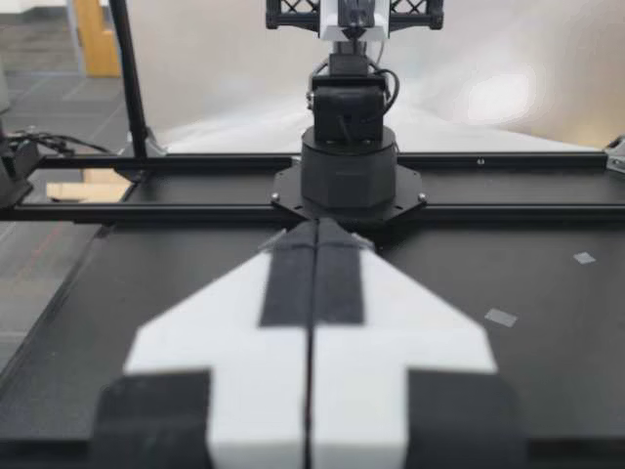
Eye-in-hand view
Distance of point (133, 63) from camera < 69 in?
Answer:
yes
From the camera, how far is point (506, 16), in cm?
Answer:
It's about 103.6 cm away.
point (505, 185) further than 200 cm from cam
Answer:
no
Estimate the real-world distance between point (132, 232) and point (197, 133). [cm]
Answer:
My estimate is 30.3 cm.
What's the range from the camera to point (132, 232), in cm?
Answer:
It's roughly 81.5 cm from the lens.
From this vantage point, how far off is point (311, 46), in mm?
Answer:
Estimated at 1022 mm.
